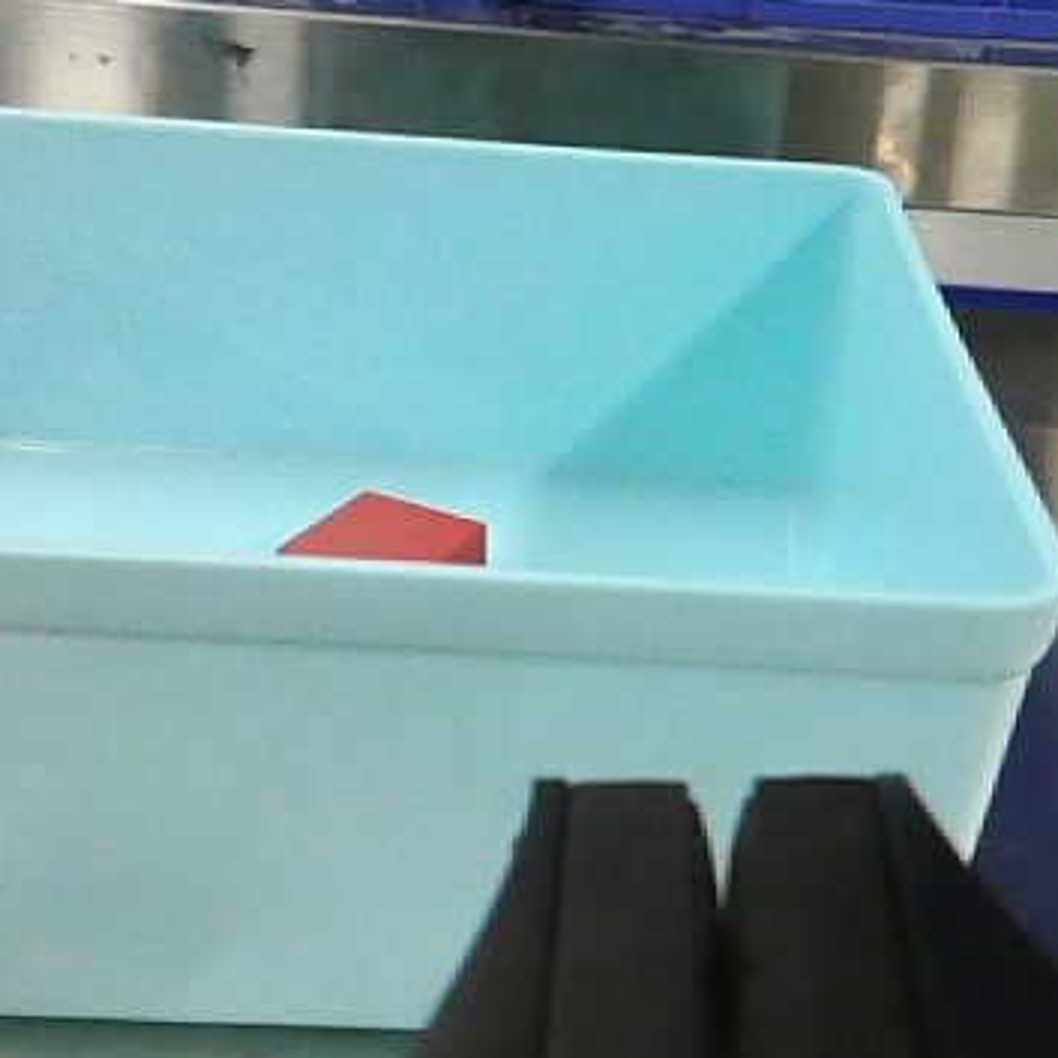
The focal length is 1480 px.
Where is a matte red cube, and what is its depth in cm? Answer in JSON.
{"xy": [385, 529], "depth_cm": 34.0}
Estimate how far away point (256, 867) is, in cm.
24.3
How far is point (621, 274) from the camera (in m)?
0.43
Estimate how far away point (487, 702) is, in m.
0.23
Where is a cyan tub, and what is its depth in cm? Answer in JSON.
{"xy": [657, 603], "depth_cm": 22.1}
